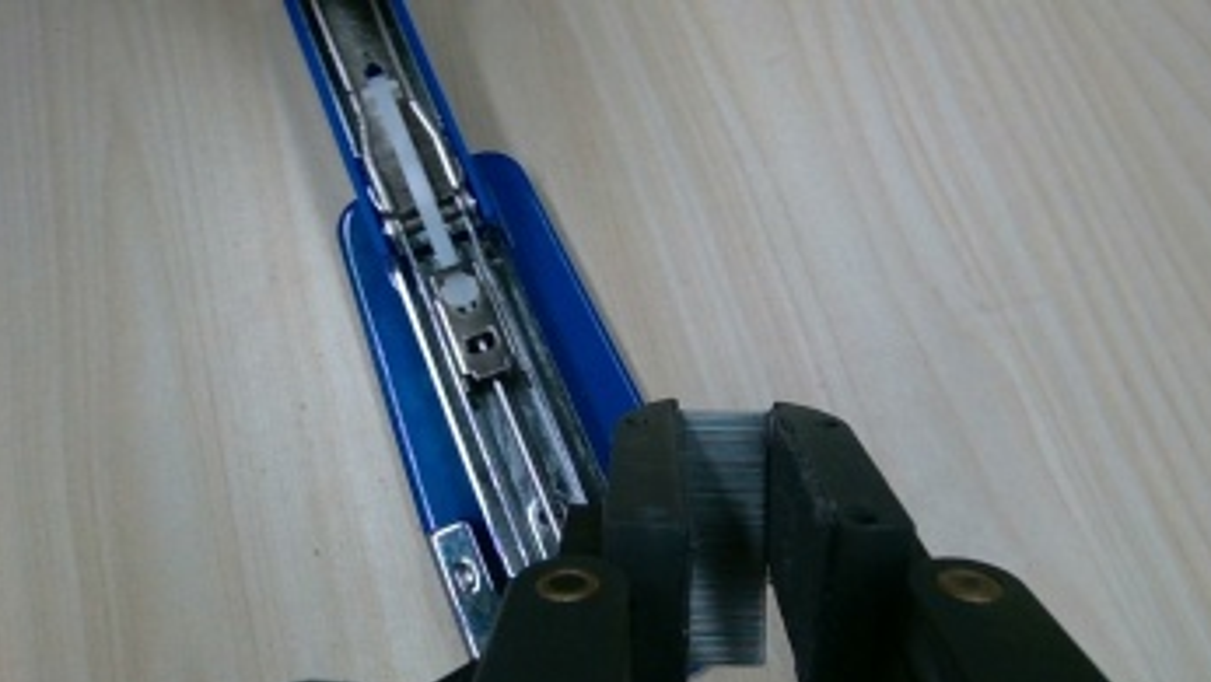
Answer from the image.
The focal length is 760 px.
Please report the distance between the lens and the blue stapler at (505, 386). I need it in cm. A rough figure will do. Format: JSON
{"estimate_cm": 16}
